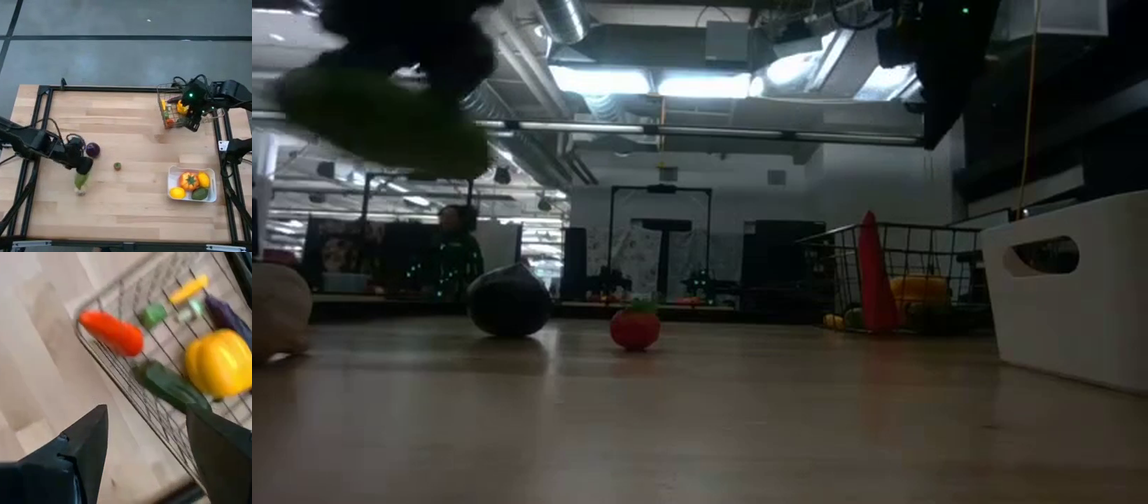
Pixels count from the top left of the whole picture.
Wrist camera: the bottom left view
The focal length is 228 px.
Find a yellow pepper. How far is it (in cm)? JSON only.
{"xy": [221, 363], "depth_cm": 26.2}
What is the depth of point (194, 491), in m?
0.325
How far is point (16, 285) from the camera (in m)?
0.298
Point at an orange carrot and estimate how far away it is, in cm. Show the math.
Pixel: (111, 330)
Endpoints: (105, 344), (117, 318)
Span in the image = √((117 - 105)² + (344 - 318)²) = 29 px
Physical span ≈ 2.8 cm
Depth = focal length · physical span / span in the image = 228 · 2.8 / 29 = 22.0 cm
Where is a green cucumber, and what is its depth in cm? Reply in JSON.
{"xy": [169, 385], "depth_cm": 30.0}
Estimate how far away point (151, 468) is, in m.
0.331
